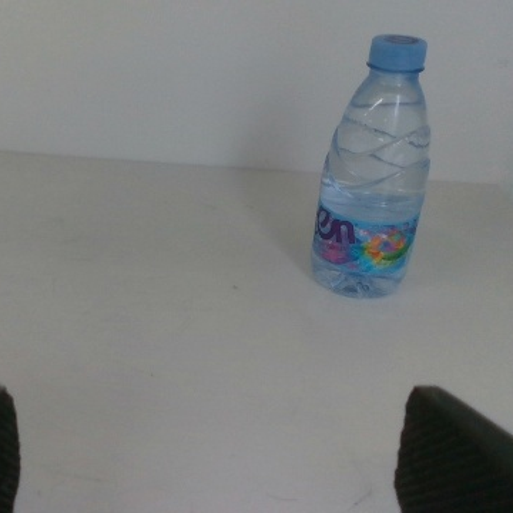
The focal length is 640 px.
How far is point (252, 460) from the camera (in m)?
0.314
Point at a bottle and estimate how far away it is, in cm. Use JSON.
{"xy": [375, 164], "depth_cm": 38.6}
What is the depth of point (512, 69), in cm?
54.7
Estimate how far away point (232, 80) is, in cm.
58.9
